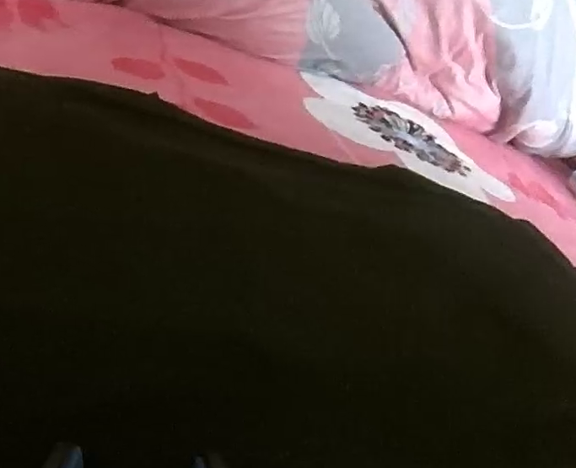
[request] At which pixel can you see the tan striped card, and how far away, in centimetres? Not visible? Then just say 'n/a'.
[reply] n/a
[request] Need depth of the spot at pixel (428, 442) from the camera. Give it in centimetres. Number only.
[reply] 22.2
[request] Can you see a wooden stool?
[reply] Nope.
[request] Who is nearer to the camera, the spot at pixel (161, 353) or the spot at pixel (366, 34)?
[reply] spot at pixel (161, 353)
